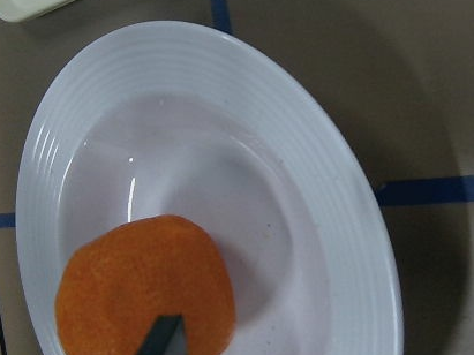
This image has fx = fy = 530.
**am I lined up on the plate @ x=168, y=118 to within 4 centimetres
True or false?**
false

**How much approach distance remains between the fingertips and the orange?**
5.2 centimetres

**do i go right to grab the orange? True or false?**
false

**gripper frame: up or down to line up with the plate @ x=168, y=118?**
up

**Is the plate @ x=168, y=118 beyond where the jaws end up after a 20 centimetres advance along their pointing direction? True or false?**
false

